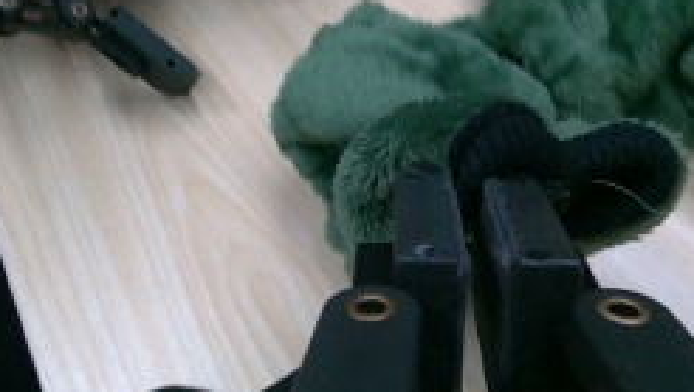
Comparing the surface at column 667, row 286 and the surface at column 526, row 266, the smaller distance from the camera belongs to the surface at column 526, row 266.
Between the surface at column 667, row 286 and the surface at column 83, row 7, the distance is 223 mm.
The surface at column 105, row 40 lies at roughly 236 mm from the camera.
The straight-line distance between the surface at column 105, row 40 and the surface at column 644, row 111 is 197 mm.
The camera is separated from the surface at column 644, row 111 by 197 mm.
